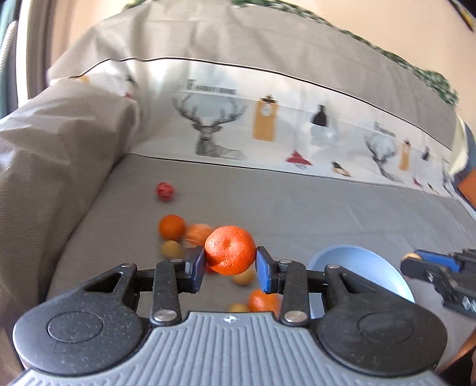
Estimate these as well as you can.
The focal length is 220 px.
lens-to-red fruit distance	35.6 cm
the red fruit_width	3.2 cm
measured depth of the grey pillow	20.2 cm
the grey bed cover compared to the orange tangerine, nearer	the orange tangerine
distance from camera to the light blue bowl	30.6 cm
